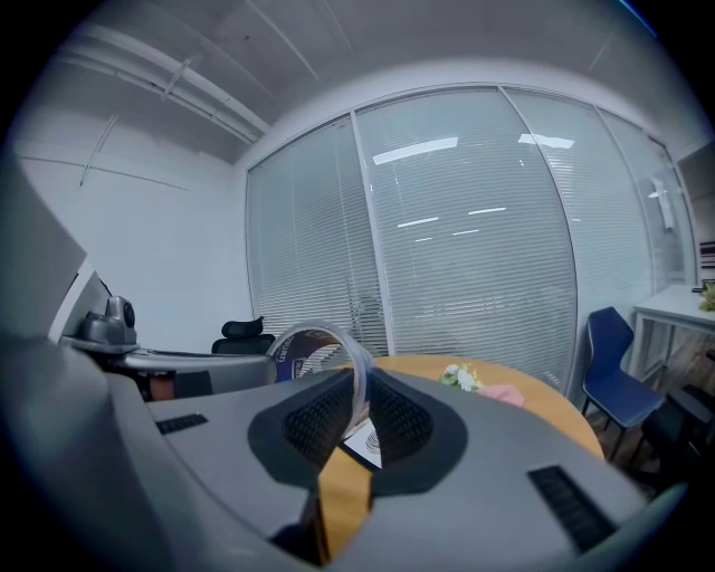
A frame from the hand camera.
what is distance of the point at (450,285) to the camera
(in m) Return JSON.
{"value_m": 0.769}

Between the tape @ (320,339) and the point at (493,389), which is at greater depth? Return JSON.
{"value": "point at (493,389)"}

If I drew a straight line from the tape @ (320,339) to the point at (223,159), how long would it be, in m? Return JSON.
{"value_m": 2.208}

